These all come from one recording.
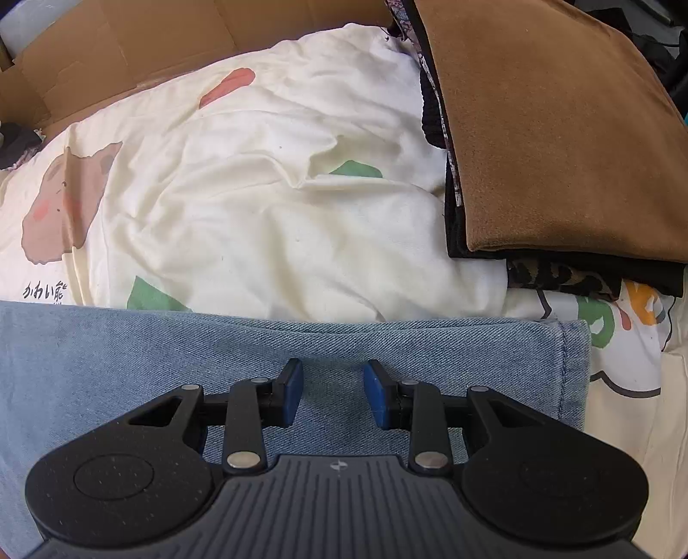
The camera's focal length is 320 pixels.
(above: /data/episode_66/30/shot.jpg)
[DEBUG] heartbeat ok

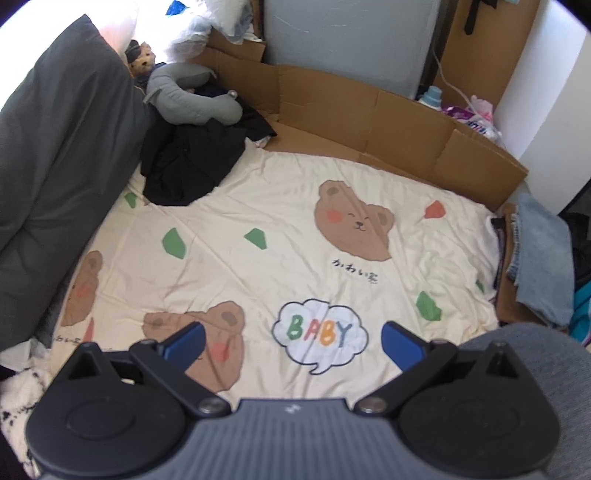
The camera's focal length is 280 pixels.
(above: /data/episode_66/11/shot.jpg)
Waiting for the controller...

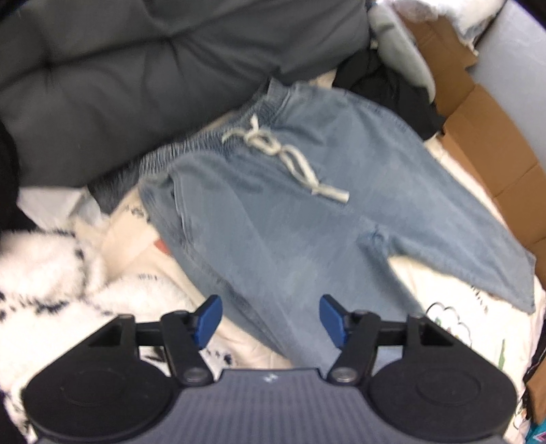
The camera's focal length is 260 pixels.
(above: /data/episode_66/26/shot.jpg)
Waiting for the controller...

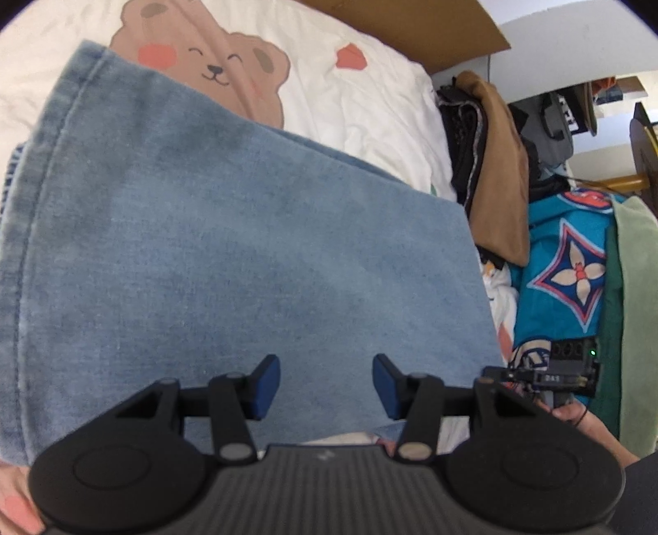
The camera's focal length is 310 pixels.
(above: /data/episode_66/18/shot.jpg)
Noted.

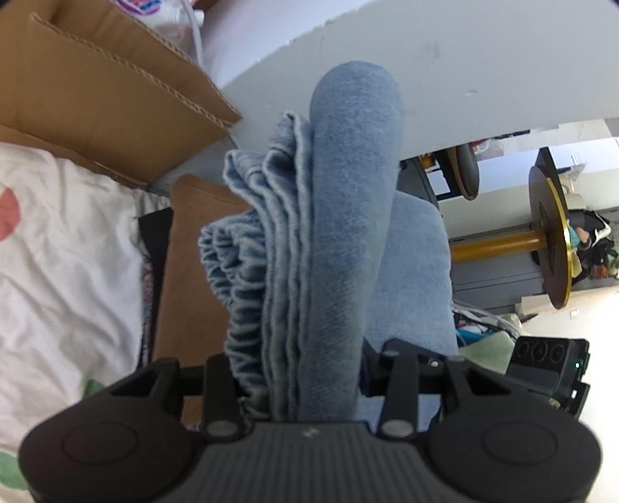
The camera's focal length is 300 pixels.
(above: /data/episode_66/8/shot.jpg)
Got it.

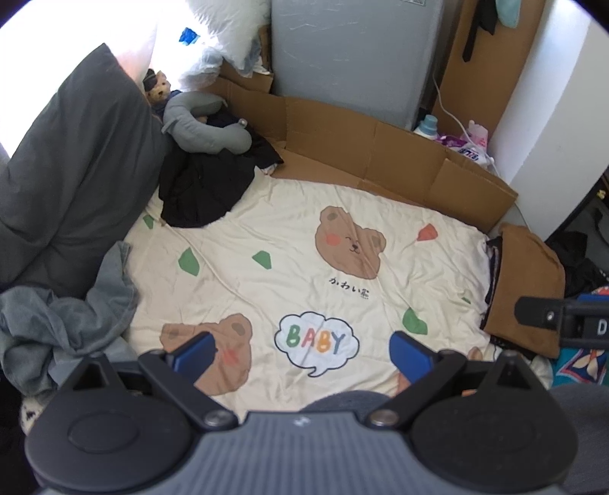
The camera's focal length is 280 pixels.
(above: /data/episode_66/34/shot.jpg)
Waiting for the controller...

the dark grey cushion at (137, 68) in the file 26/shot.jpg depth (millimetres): 236
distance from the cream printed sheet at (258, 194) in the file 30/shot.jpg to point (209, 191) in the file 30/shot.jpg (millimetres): 44
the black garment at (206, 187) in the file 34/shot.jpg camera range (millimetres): 715
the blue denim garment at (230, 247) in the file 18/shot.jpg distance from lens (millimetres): 181
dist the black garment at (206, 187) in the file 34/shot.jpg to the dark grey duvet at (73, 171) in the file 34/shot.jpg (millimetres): 376
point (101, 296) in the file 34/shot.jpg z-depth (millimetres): 556
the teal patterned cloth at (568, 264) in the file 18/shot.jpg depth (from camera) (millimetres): 457
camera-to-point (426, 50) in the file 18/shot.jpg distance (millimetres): 368
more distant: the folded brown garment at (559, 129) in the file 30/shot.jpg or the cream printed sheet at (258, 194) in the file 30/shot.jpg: cream printed sheet
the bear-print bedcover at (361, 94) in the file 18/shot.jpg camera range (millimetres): 324
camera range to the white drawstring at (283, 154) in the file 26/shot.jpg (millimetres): 383
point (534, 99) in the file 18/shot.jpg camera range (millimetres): 571
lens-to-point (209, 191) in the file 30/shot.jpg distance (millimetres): 212
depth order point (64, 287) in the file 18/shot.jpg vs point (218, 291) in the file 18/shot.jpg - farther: point (218, 291) in the file 18/shot.jpg
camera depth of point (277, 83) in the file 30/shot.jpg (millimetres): 272
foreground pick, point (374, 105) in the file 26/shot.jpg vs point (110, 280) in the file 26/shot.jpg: point (110, 280) in the file 26/shot.jpg
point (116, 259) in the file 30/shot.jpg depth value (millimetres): 190
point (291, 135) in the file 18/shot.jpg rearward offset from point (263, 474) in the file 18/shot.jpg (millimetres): 163
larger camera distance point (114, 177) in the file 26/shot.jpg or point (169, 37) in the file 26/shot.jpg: point (114, 177) in the file 26/shot.jpg
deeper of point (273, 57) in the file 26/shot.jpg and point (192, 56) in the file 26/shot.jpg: point (273, 57) in the file 26/shot.jpg
